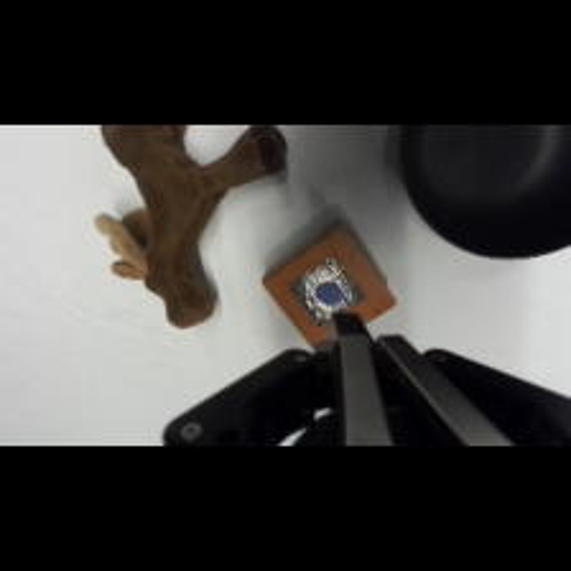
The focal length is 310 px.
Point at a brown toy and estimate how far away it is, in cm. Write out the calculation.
Position in the image: (156, 245)
Edge pixels: (192, 161), (192, 325)
Span in the image = 325 - 161 = 164 px
Real span ≈ 13.9 cm
Distance = focal length * real span / span in the image = 310 * 13.9 / 164 = 26.3 cm
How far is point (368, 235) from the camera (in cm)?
29.9
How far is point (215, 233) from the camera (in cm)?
30.7
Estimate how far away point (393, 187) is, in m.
0.28
